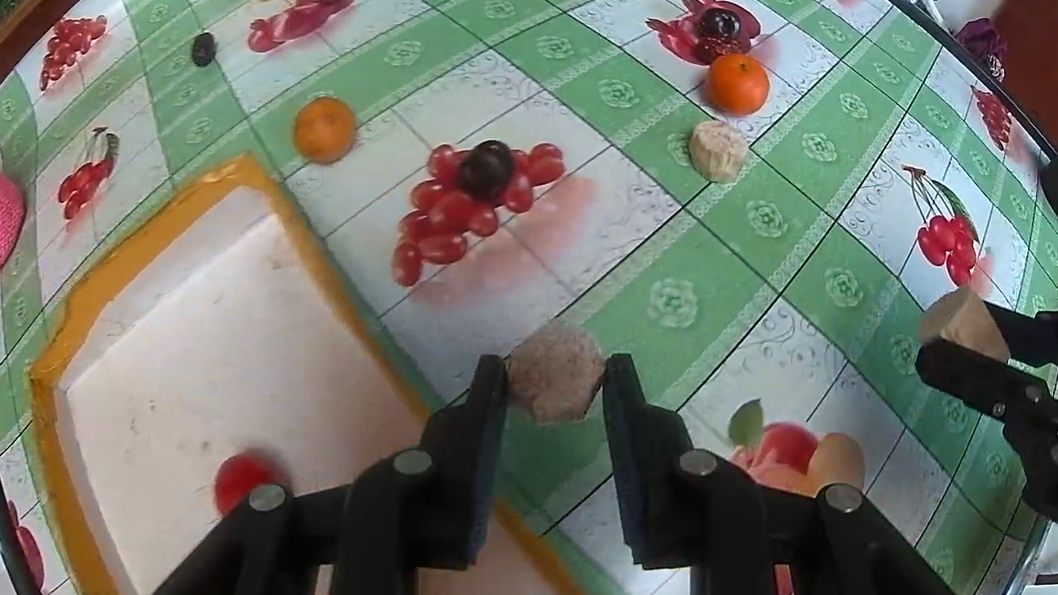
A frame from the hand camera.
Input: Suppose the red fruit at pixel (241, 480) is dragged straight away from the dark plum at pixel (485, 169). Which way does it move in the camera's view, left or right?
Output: left
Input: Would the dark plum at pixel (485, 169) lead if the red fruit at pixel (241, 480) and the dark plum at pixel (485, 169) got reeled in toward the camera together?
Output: no
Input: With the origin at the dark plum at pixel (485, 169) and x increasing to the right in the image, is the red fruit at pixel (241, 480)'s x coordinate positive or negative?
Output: negative
